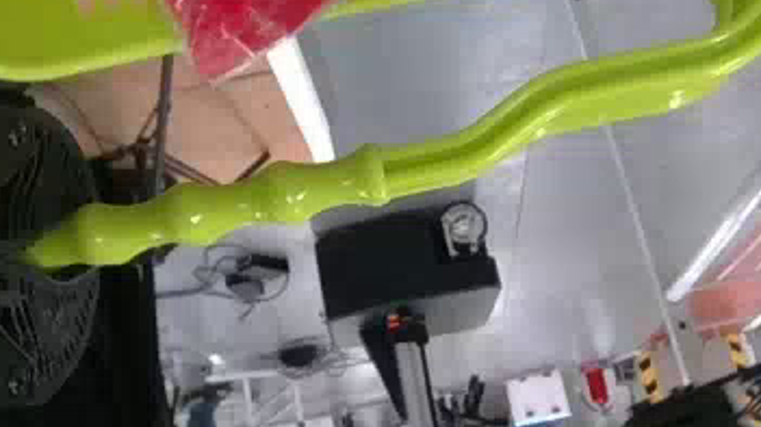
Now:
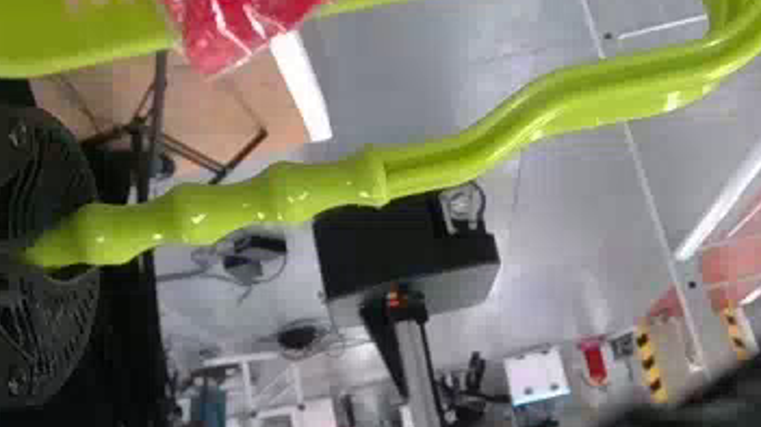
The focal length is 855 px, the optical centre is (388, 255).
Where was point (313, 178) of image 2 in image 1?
moved
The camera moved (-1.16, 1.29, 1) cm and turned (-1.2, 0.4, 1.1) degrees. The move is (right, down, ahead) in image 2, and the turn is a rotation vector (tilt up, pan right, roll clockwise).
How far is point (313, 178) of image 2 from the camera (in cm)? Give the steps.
In image 1: it moved, so can't triangulate
Estimated depth ≈ 19.6 cm
